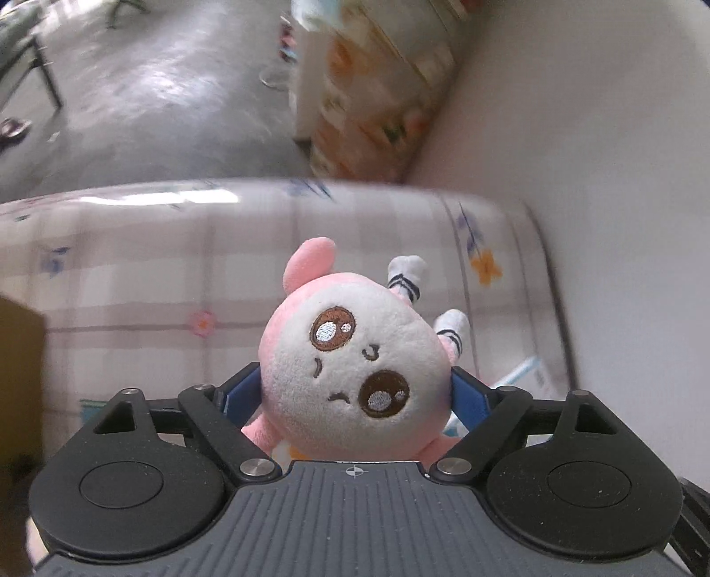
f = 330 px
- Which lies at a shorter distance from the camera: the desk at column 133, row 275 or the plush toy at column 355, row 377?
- The plush toy
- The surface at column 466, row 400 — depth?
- 10.8 cm
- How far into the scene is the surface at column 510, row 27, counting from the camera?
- 30.1 cm
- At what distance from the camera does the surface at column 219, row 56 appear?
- 90.8 cm
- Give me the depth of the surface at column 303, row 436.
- 11.0 cm
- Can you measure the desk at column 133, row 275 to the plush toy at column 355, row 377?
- 22.3 cm
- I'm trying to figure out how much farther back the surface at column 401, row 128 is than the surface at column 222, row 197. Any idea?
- 24.2 cm
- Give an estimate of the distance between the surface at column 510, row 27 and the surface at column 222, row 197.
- 42.4 cm
